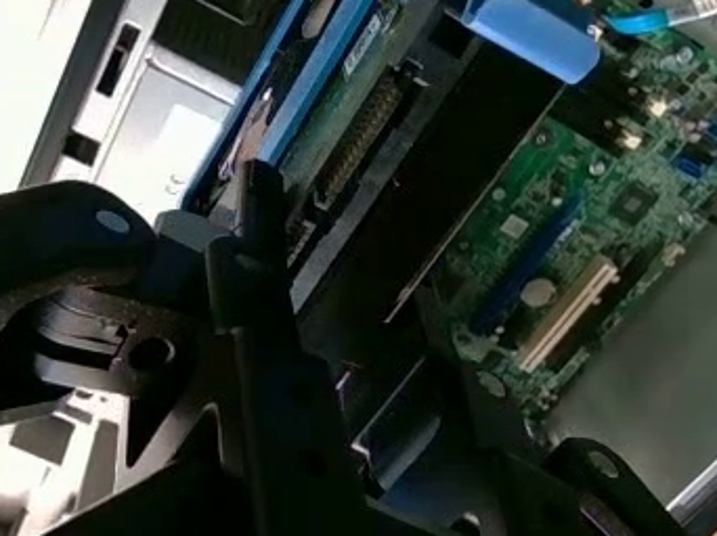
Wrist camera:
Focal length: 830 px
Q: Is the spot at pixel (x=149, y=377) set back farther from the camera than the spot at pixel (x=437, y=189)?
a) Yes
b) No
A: b
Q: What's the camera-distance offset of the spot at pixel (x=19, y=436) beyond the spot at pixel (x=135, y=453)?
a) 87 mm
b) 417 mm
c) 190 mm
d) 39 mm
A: b
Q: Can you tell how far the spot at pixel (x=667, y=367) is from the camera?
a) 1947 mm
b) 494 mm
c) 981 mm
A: b
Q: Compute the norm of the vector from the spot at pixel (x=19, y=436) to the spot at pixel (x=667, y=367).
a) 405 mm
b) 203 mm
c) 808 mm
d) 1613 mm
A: a
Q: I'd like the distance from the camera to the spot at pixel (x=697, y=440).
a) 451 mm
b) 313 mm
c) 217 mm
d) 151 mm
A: a
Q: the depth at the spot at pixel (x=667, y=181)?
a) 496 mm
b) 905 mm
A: a
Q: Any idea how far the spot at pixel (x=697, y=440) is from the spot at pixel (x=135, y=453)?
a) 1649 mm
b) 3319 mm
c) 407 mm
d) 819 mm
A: c
